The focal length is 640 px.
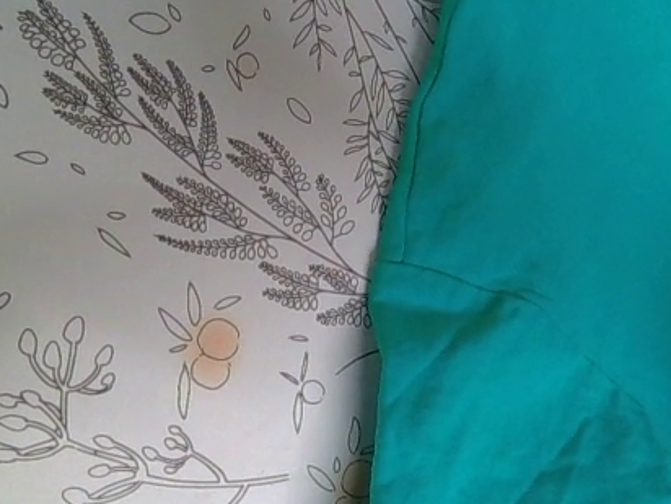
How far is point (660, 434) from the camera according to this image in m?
0.217

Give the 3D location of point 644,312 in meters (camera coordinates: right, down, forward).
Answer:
(0.109, 0.021, 0.217)

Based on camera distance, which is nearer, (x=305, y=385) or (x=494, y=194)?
(x=305, y=385)

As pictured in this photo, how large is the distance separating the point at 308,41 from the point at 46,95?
0.064 m

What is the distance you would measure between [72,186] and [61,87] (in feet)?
0.070

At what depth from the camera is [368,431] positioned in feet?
0.573

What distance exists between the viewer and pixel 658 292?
0.723 ft

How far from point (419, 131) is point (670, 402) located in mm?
140

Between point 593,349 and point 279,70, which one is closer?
point 279,70

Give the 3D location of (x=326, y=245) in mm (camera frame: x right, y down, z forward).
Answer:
(-2, -1, 170)

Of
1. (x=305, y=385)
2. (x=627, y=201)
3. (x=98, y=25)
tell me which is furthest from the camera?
(x=627, y=201)

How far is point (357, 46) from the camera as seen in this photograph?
17.4 cm

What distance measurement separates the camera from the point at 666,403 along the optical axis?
0.221 meters

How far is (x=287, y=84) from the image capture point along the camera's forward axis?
165 mm

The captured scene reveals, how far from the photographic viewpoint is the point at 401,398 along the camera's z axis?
165 mm

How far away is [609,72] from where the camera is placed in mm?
209

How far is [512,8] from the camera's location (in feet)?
0.633

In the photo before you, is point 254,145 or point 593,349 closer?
point 254,145

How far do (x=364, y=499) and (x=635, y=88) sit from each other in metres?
0.162

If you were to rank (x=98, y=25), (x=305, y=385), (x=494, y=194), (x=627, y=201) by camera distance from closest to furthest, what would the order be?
(x=98, y=25)
(x=305, y=385)
(x=494, y=194)
(x=627, y=201)

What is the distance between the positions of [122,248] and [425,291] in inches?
3.16

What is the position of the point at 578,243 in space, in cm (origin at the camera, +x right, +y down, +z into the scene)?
(7.9, -0.3, 20.3)

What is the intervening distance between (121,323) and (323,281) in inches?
2.03
